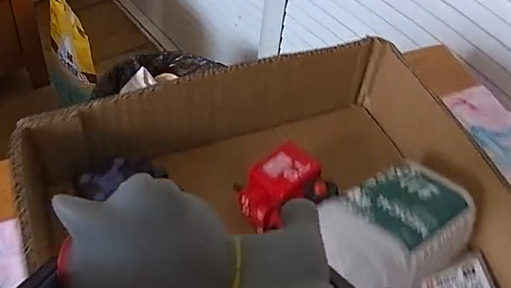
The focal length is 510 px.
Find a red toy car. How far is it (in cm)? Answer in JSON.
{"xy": [287, 175], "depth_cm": 29.0}
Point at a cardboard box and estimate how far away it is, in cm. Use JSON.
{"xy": [352, 104], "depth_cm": 36.8}
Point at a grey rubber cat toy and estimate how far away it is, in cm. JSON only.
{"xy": [153, 274], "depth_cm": 11.7}
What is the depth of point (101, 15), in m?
1.394
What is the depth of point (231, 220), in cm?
30.6
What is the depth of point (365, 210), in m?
0.248
